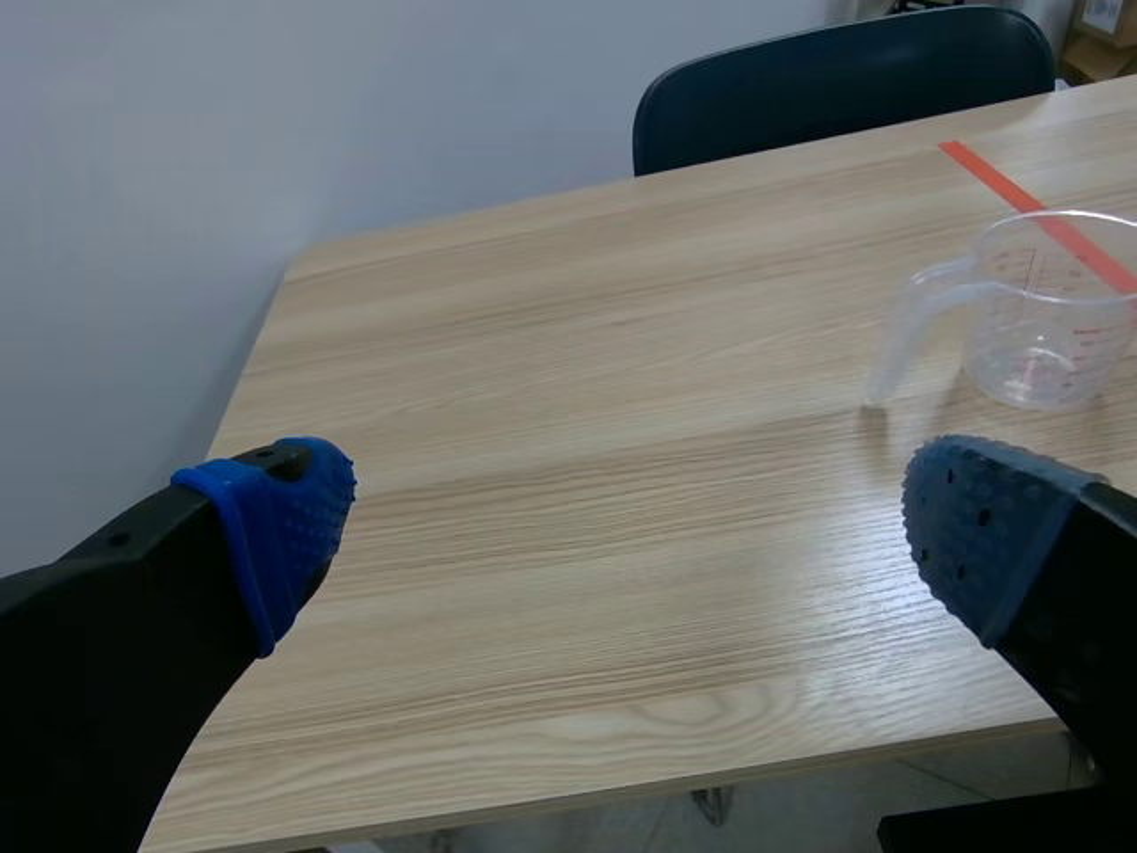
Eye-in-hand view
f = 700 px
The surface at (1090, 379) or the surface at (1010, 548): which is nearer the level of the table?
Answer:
the surface at (1090, 379)
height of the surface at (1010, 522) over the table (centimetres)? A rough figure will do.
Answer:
24 cm
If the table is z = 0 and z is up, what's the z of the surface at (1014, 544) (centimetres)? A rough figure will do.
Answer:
23 cm
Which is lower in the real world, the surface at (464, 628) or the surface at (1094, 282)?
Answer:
the surface at (464, 628)
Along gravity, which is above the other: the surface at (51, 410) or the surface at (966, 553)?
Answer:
the surface at (966, 553)
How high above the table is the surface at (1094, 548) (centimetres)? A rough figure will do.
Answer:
24 cm
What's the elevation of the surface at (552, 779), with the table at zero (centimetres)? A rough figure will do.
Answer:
0 cm
